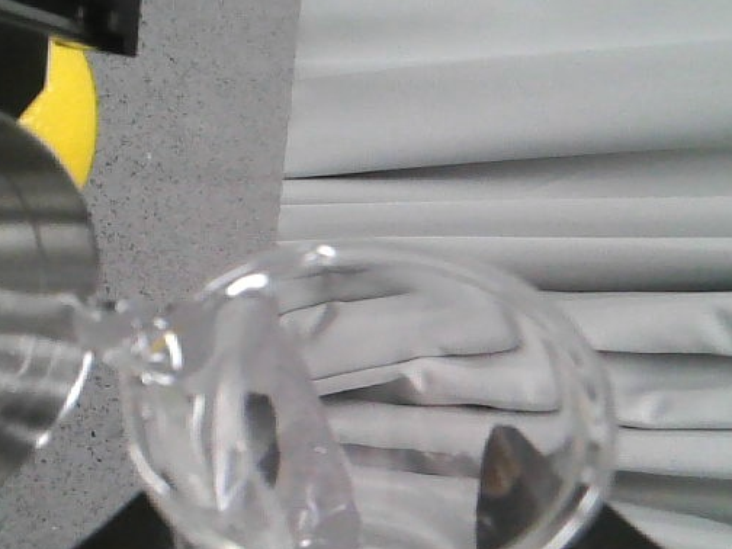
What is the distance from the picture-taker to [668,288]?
52.5 cm

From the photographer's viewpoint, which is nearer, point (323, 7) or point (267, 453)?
point (267, 453)

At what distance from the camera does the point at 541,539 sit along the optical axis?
89mm

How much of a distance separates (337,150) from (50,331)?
520 millimetres

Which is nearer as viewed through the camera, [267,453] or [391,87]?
[267,453]

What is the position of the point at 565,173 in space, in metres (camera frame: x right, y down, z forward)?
(0.162, -0.082, 0.580)

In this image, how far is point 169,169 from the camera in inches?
17.47

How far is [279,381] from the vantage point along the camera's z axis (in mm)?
105

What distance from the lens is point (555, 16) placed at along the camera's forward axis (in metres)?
0.602

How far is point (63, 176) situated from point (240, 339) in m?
0.033

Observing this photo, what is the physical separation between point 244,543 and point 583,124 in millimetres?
527

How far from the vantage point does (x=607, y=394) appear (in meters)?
0.482

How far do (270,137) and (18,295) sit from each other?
502 millimetres

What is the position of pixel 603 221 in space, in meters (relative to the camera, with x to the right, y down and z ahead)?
(0.175, -0.039, 0.526)

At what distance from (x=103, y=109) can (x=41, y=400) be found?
1.037 ft

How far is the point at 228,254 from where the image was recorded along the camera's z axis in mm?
524

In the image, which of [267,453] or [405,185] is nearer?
[267,453]

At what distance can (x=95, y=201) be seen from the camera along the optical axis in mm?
376

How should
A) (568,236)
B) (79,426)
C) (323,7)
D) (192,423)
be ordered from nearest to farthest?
(192,423) → (79,426) → (568,236) → (323,7)

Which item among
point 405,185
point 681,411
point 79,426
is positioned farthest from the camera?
point 405,185

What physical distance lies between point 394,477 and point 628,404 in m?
0.430

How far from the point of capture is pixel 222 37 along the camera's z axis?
504mm

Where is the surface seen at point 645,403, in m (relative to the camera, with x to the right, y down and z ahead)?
(0.195, 0.090, 0.497)
